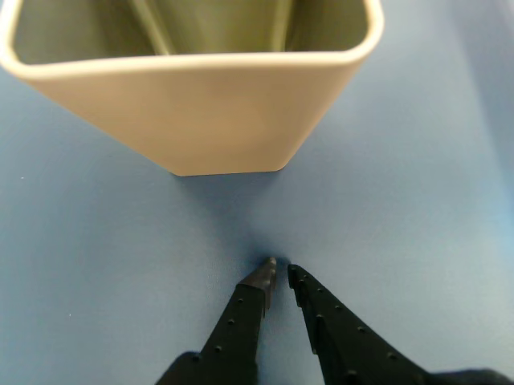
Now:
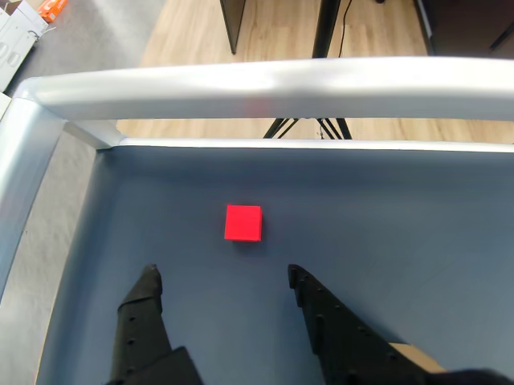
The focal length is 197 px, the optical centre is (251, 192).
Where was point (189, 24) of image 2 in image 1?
out of view
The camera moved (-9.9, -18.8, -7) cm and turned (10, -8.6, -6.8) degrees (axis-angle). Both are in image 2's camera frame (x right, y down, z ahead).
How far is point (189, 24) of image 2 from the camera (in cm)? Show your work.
Same point in image 1: out of view, so can't triangulate
Depth ≈ 108.5 cm
